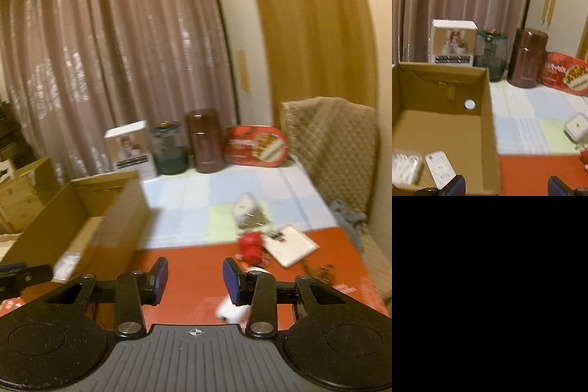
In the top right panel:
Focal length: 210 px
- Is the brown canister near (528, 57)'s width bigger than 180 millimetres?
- No.
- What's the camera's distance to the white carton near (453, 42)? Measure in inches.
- About 22.9 inches.
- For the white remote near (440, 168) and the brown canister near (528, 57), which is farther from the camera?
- The brown canister.
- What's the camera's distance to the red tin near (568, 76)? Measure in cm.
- About 73.3 centimetres.
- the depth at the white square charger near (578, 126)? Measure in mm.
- About 514 millimetres.
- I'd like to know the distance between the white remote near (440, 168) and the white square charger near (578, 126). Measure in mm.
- About 339 millimetres.
